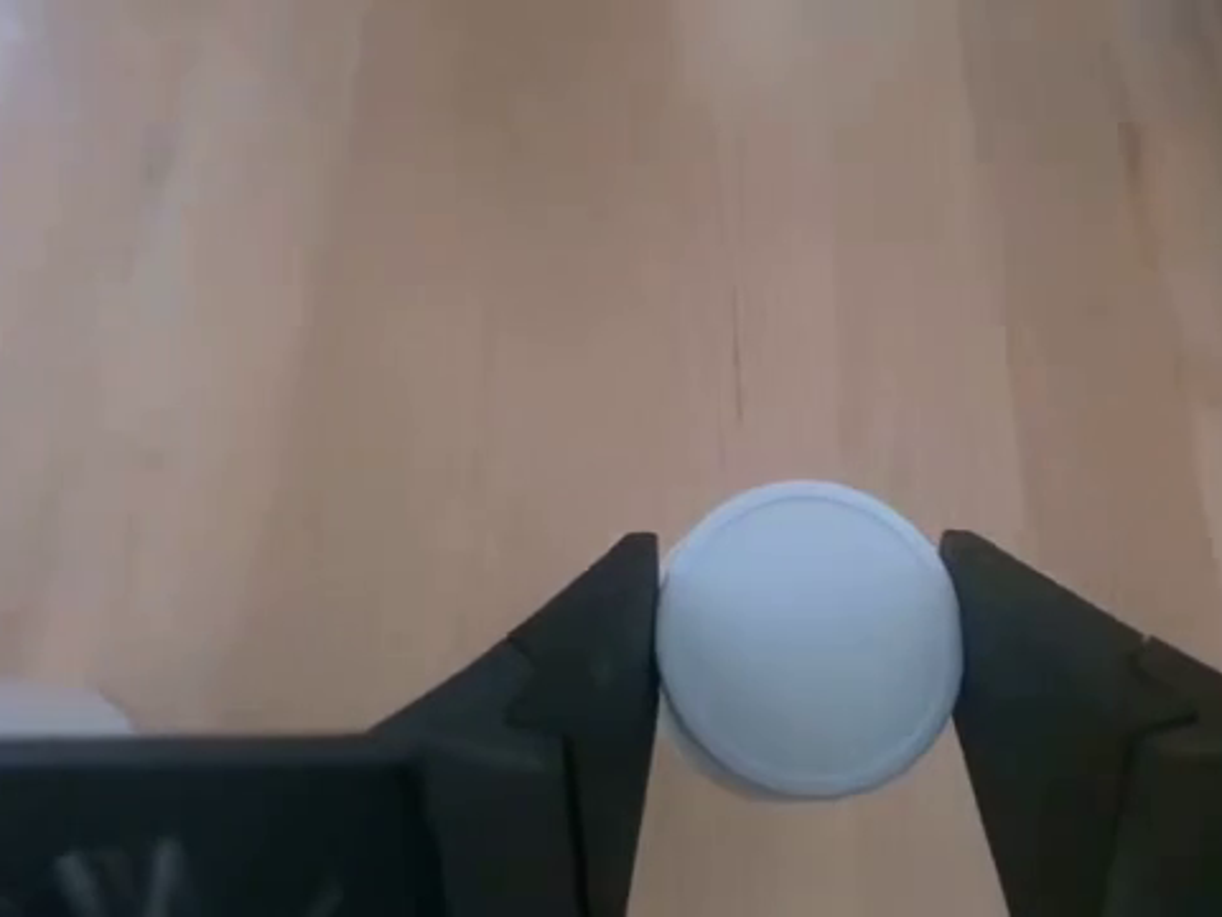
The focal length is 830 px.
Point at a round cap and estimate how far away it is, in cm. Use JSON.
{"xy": [808, 607], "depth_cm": 9.7}
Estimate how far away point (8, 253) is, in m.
0.22
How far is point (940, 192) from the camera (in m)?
0.24
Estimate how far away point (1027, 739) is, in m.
0.08
